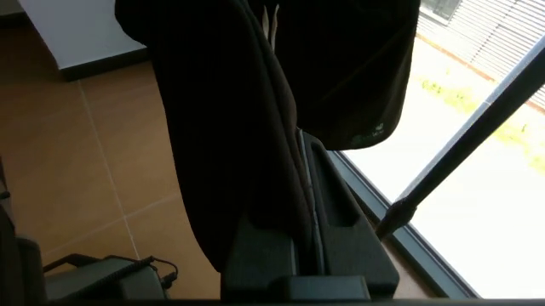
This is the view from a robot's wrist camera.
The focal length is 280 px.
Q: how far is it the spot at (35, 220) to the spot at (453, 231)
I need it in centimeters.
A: I get 178.4 cm.
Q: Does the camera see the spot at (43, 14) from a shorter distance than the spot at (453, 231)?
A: no
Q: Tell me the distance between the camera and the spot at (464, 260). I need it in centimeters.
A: Maybe 113.5 cm.
